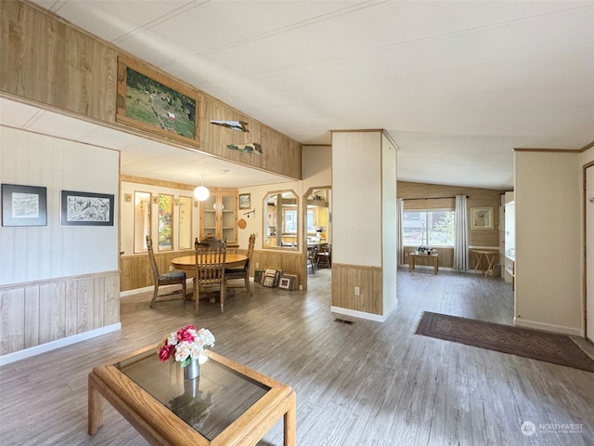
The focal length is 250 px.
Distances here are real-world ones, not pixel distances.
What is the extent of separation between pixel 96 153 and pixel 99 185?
1.30 feet

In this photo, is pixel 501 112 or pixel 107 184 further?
pixel 107 184

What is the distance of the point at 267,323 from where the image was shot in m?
3.65

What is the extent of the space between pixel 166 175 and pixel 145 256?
1.84 metres

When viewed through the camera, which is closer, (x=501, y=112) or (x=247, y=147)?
(x=501, y=112)

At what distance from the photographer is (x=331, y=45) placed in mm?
1966

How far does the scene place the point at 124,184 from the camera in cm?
508

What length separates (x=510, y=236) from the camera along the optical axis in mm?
6398

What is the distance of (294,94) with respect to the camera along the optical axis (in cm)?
292

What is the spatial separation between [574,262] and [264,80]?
453cm

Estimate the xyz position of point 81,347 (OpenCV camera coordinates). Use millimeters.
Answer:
(-2492, 1431, 2912)

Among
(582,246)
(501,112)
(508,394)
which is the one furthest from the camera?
(582,246)

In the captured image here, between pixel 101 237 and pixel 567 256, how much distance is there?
20.2 ft

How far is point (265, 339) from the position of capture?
124 inches

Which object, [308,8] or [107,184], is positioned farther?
[107,184]

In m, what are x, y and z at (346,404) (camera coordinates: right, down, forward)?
(0.40, 1.45, 2.01)

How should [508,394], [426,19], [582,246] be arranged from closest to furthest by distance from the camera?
[426,19] → [508,394] → [582,246]

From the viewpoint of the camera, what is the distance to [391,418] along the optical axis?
1.87m

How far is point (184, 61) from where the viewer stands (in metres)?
2.47

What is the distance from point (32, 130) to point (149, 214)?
301 cm

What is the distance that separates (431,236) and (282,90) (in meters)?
7.65

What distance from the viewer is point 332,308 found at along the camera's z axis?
13.8 feet

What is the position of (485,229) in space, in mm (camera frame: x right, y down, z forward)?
(5740, 212, 7664)
